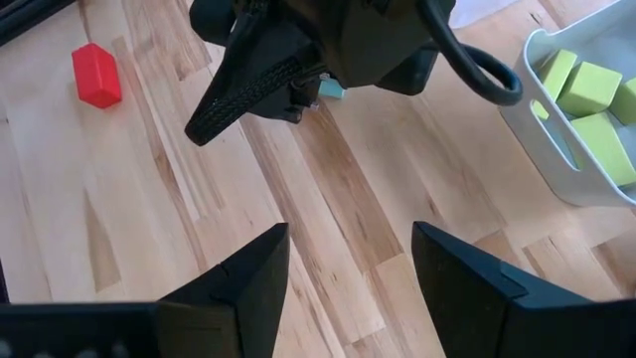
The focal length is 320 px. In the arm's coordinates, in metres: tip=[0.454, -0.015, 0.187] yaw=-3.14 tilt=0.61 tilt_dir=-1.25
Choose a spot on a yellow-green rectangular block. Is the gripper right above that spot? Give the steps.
Yellow-green rectangular block: at (594, 129)
Where the gripper would land: (380, 244)
Offset right in the image ≈ 0.177 m
Offset up in the image ≈ 0.091 m
Image right, in the arm's axes = (cos(yaw), sin(yaw)) = (cos(-3.14), sin(-3.14)) = (-1.000, -0.002)
Image up, in the arm's axes = (-sin(yaw), cos(yaw)) = (0.002, -1.000)
Move = offset right × image right + offset up × image up = 0.177 × (-1.000, -0.002) + 0.091 × (0.002, -1.000) = (-0.177, -0.091) m
Goal = tip + move = (0.454, -0.015) + (-0.177, -0.091) = (0.277, -0.106) m
Length of the move = √((-0.177)² + (-0.091)²) = 0.199 m
Lined up (within 0.02 m)? 0.199 ≥ 0.02, so no
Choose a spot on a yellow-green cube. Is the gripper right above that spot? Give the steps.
Yellow-green cube: at (592, 84)
Where the gripper would land: (380, 244)
Offset right in the image ≈ 0.173 m
Offset up in the image ≈ 0.124 m
Image right, in the arm's axes = (cos(yaw), sin(yaw)) = (cos(-3.14), sin(-3.14)) = (-1.000, -0.002)
Image up, in the arm's axes = (-sin(yaw), cos(yaw)) = (0.002, -1.000)
Move = offset right × image right + offset up × image up = 0.173 × (-1.000, -0.002) + 0.124 × (0.002, -1.000) = (-0.173, -0.124) m
Goal = tip + move = (0.454, -0.015) + (-0.173, -0.124) = (0.281, -0.139) m
Length of the move = √((-0.173)² + (-0.124)²) = 0.213 m
Lined up (within 0.02 m)? 0.213 ≥ 0.02, so no
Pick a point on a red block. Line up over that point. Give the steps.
Red block: at (93, 61)
Where the gripper would land: (380, 244)
Offset right in the image ≈ -0.300 m
Offset up in the image ≈ 0.195 m
Image right, in the arm's axes = (cos(yaw), sin(yaw)) = (cos(-3.14), sin(-3.14)) = (-1.000, -0.002)
Image up, in the arm's axes = (-sin(yaw), cos(yaw)) = (0.002, -1.000)
Move = offset right × image right + offset up × image up = -0.300 × (-1.000, -0.002) + 0.195 × (0.002, -1.000) = (0.300, -0.194) m
Goal = tip + move = (0.454, -0.015) + (0.300, -0.194) = (0.754, -0.209) m
Length of the move = √(0.300² + (-0.194)²) = 0.357 m
Lined up to begin with (within 0.02 m)? 0.357 ≥ 0.02, so no
